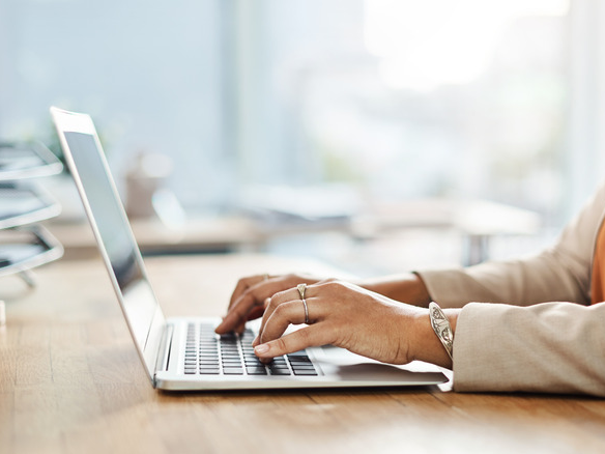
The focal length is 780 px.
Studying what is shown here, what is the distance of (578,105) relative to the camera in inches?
135

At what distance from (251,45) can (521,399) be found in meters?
3.19

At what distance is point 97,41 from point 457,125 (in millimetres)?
1789

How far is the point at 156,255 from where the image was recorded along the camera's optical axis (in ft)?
9.57

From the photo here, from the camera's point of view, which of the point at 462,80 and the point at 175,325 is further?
the point at 462,80

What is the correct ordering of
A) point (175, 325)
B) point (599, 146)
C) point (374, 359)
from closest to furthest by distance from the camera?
point (374, 359) < point (175, 325) < point (599, 146)

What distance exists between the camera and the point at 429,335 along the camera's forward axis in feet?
2.84

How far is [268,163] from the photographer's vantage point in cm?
391

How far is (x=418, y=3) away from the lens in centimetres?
381

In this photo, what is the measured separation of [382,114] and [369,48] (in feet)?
1.09

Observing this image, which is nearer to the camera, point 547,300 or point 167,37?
point 547,300

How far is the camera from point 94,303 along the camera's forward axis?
150 cm

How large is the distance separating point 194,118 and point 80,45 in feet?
2.00

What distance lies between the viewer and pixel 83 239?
110 inches

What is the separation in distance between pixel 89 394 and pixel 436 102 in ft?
10.7

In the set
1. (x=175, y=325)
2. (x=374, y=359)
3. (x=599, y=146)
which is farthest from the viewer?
(x=599, y=146)

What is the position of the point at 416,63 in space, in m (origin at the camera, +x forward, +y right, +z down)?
(3.86, 0.57, -0.81)

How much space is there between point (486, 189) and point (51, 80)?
2.17m

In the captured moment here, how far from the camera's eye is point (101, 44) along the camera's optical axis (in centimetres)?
359

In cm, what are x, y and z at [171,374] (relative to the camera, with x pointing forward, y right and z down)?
(86, -14, 16)

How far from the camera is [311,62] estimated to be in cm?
388

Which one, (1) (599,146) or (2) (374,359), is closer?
(2) (374,359)

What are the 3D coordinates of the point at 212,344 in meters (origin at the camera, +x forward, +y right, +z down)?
(1.04, -0.12, 0.16)
